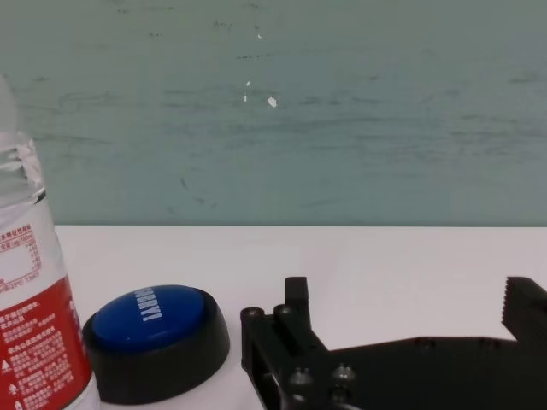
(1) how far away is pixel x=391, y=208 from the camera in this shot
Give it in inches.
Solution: 19.2
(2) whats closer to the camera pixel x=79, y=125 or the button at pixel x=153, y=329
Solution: button at pixel x=153, y=329
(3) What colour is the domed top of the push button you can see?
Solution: The domed top of the push button is blue.
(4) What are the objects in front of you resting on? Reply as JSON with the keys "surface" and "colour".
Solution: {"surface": "flat tabletop", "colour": "white"}
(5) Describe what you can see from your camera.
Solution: I see a clear plastic bottle with a printed label on the left, partly out of frame, and a round push button on a black base beside it. Part of a black gripper reaches in at the lower right. Behind everything is a plain upright panel with scuffs and a few chipped spots.
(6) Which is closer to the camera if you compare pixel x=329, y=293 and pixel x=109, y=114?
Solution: pixel x=329, y=293
